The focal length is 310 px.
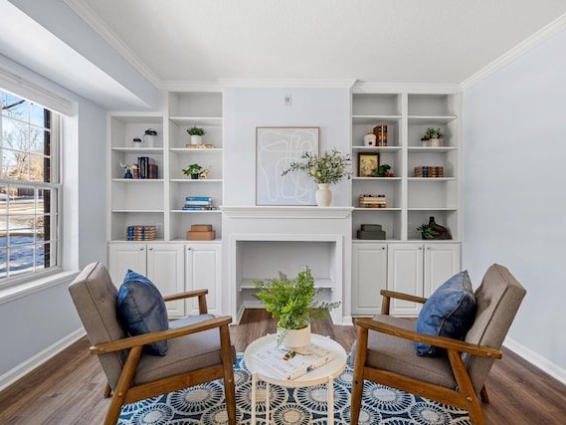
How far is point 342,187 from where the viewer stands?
3.45 meters

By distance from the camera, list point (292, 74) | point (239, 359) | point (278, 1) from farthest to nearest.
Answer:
point (292, 74)
point (239, 359)
point (278, 1)

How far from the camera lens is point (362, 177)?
358 centimetres

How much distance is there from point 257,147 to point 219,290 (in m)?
1.64

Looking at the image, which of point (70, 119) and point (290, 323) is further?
point (70, 119)

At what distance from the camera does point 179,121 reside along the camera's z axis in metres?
3.75

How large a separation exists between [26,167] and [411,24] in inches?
131

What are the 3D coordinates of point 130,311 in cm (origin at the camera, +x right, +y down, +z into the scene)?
(-83, 54, 170)

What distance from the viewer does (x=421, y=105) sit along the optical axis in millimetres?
3866

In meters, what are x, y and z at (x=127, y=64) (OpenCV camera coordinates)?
(-1.43, -1.36, 2.87)

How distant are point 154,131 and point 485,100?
3626mm

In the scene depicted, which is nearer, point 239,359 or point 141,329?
point 141,329

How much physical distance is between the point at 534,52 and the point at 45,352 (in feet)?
15.5

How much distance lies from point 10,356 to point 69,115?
2073mm

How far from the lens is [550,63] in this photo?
245 centimetres

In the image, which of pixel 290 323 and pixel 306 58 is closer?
pixel 290 323

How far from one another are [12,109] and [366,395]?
3407 millimetres

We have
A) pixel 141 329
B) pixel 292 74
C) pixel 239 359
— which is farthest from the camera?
pixel 292 74

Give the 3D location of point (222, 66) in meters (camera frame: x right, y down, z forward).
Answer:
(-0.61, -1.46, 3.12)

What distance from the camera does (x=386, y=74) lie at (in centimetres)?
328

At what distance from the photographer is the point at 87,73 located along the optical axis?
2510 millimetres

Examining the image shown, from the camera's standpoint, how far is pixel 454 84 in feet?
11.5

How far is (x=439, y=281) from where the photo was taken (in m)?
3.52
